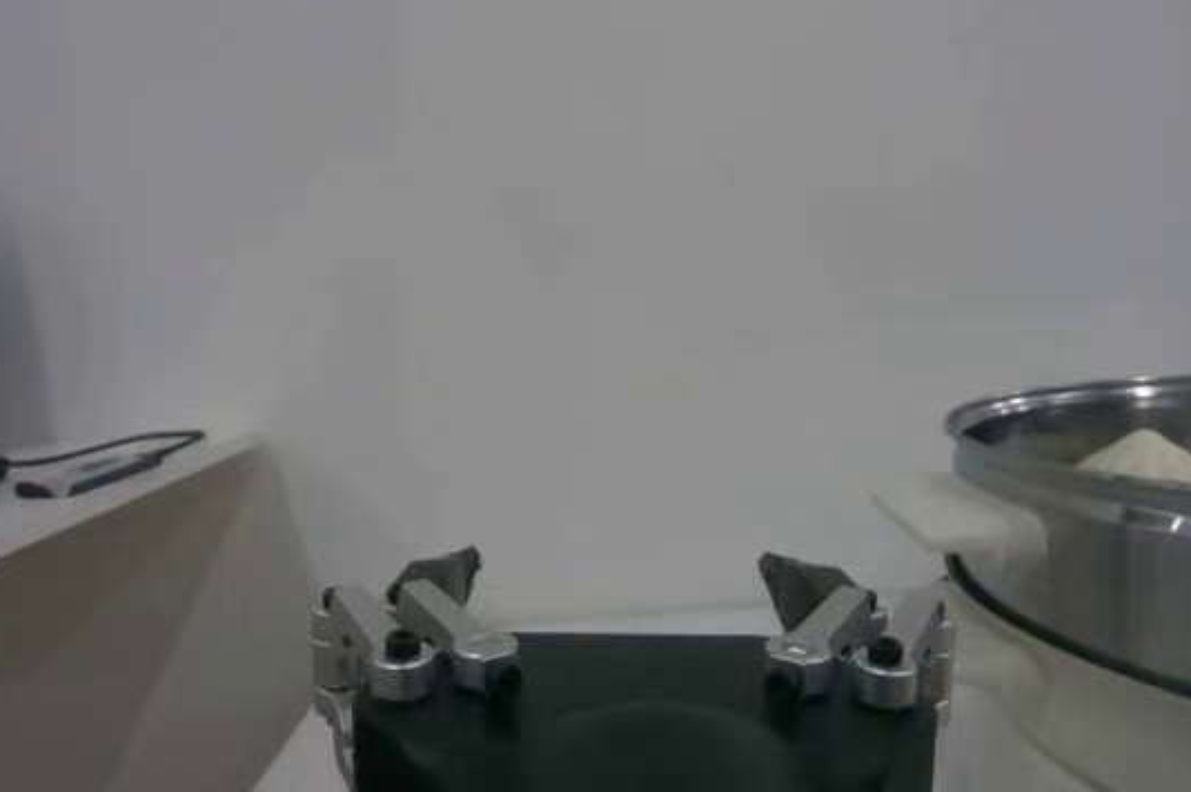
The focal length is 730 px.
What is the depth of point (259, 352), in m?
0.682
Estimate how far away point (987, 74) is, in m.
0.633
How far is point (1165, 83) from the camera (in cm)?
62.5
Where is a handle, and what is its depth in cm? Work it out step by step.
Position in the image: (945, 512)
Edges: (883, 485), (1039, 560)
Span in pixels = sqrt((1039 - 883)^2 + (560 - 485)^2) = 173 px
Physical span ≈ 7.9 cm
Depth = focal length * physical span / span in pixels = 730 * 7.9 / 173 = 33.3 cm
